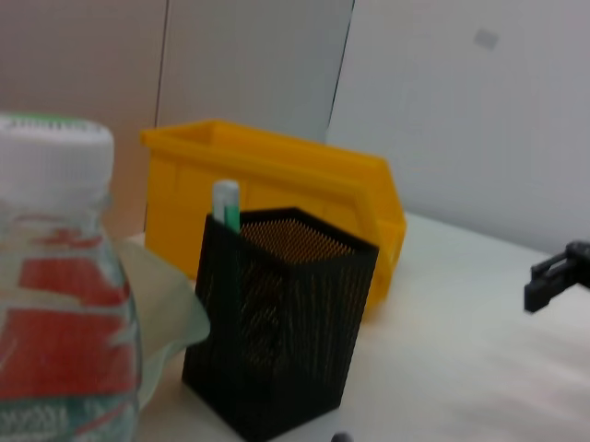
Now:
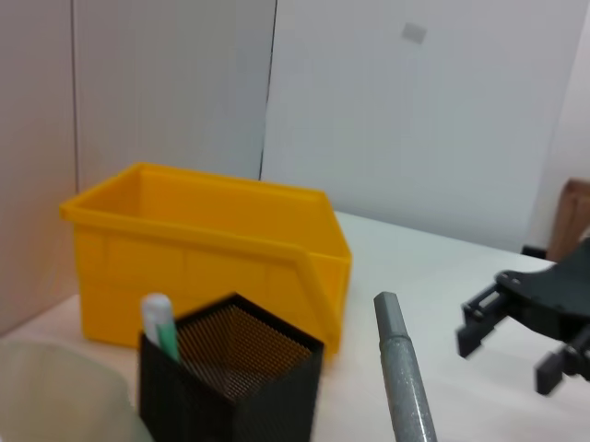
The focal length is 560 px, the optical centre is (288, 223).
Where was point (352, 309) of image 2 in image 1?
[401, 282]
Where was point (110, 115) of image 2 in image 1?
[192, 71]
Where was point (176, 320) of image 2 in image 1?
[241, 212]
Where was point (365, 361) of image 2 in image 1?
[410, 321]
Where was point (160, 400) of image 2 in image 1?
[220, 275]
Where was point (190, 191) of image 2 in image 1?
[257, 147]
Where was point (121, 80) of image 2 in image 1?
[206, 41]
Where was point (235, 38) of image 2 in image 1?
[312, 28]
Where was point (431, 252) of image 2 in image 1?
[486, 250]
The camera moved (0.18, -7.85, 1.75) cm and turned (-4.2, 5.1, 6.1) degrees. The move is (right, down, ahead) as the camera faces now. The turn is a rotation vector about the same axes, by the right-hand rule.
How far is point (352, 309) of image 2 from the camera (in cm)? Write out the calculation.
Match in image 1: (401, 282)
Lens distortion: small
Corrected for the turn = (401, 282) rotated by (4.2, -5.1, -6.1) degrees = (353, 231)
Shift in y = 231 - 309 = -78 px
Pixels from centre = 231 - 223 = 8 px
Depth = (focal length × move down - pixels from centre × move ahead) / shift = (560 × (-7.85) - 8 × 1.75) / (-78) = (-4396 - 14) / (-78) = -4410 / (-78) = 56.5 cm
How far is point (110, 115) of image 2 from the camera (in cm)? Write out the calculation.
Match in image 1: (192, 71)
Lens distortion: small
Corrected for the turn = (192, 71) rotated by (4.2, -5.1, -6.1) degrees = (118, 37)
Shift in y = 37 - 115 = -78 px
Pixels from centre = 37 - 223 = -186 px
Depth = (focal length × move down - pixels from centre × move ahead) / shift = (560 × (-7.85) - (-186) × 1.75) / (-78) = (-4396 - (-325.5)) / (-78) = -4070.5 / (-78) = 52.2 cm
